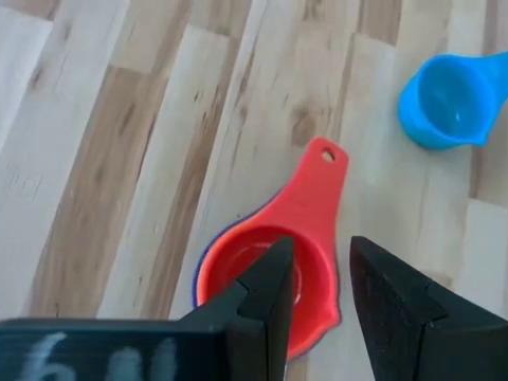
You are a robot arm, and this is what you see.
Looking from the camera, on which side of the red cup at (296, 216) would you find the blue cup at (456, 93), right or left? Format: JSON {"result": "right"}
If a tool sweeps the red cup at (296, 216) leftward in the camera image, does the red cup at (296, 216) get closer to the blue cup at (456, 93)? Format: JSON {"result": "no"}
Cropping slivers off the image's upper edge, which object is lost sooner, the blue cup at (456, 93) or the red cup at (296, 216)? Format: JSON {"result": "the blue cup"}
